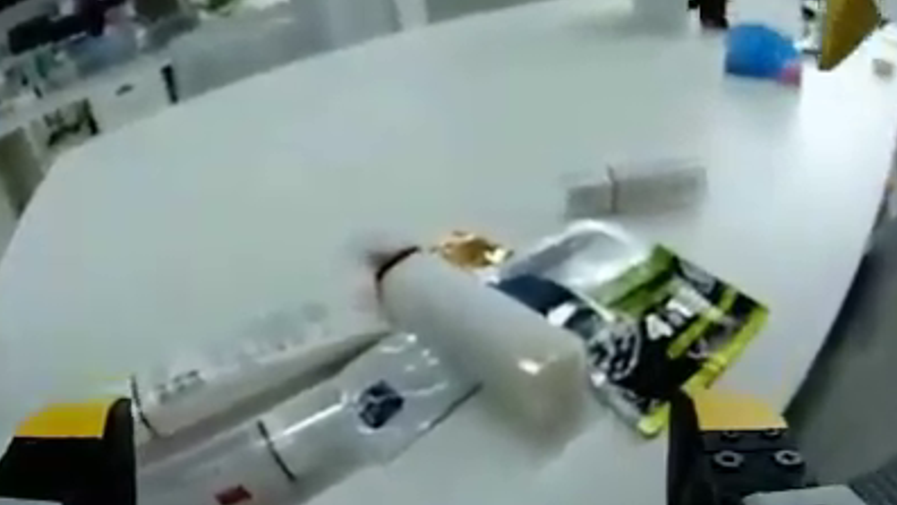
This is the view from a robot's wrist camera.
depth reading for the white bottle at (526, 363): 20.0 cm
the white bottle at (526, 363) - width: 4.4 cm
